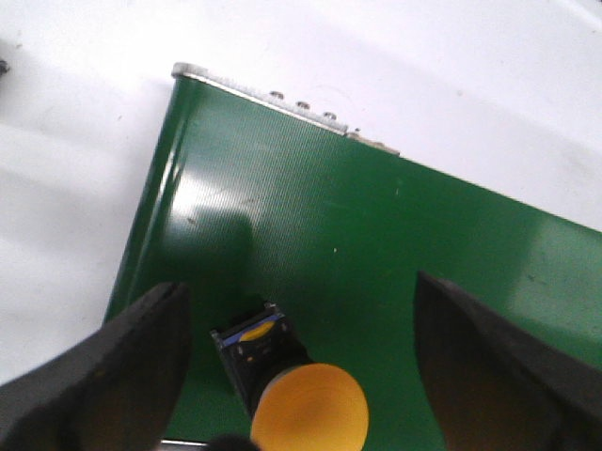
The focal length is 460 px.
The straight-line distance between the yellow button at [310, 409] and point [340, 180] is 0.107 m.
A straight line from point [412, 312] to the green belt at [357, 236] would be 0.052 m long.
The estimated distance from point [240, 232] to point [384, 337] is 0.094 m.
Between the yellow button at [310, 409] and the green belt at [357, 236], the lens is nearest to the yellow button.
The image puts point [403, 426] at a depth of 0.243 m.
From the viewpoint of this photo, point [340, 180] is 0.221 m away.
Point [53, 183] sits 0.238 m from the camera.
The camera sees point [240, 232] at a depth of 0.205 m.
